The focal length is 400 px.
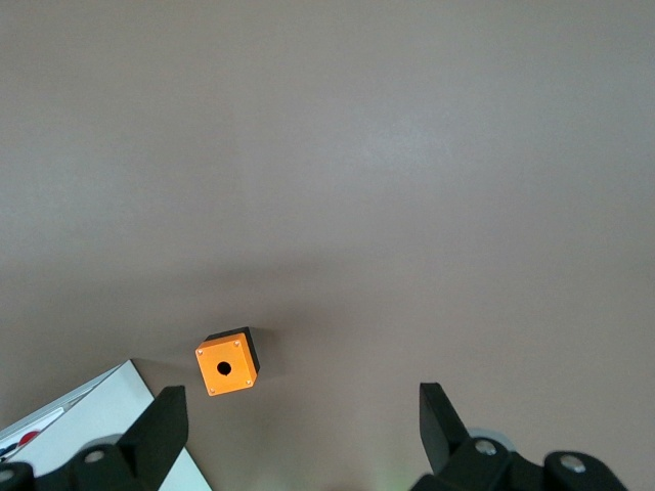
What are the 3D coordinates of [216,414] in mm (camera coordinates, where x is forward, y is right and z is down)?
(676, -195, 288)

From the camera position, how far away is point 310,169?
614 millimetres

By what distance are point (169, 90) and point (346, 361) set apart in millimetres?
512

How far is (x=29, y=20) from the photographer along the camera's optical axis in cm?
59.3

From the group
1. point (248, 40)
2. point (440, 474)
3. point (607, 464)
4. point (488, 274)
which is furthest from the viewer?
point (607, 464)

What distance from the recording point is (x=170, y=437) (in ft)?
0.444

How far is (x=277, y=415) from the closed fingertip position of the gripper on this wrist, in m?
0.564

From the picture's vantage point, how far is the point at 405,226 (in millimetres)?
622

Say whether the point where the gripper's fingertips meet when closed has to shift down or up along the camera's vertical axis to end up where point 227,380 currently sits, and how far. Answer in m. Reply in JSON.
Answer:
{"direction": "down", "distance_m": 0.145}

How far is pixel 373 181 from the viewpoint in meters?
0.614

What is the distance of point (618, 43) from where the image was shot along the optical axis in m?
0.576

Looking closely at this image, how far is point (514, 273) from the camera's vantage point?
628mm

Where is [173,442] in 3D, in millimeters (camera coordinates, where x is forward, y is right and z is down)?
(139, -56, 69)

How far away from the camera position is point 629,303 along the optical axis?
0.630m

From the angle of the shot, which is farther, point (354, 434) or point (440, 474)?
point (354, 434)

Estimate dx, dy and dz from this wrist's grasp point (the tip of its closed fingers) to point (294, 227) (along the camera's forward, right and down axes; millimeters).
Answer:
(463, -46, -91)

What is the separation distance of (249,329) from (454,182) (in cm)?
40.5

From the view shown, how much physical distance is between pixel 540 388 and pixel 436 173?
0.398 m

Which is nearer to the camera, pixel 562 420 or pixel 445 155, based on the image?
pixel 445 155

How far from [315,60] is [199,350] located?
0.472 meters

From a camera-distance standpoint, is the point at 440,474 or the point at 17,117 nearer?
the point at 440,474

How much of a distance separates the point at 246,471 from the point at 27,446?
0.364m

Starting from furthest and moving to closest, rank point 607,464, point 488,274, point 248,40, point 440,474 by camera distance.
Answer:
point 607,464
point 488,274
point 248,40
point 440,474

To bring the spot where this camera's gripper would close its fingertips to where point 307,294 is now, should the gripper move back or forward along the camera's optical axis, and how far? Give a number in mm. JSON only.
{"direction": "forward", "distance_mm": 478}

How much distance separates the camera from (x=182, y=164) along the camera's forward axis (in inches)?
24.32

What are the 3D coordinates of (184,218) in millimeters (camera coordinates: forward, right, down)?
(630, -231, -46)

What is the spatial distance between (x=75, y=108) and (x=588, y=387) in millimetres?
941
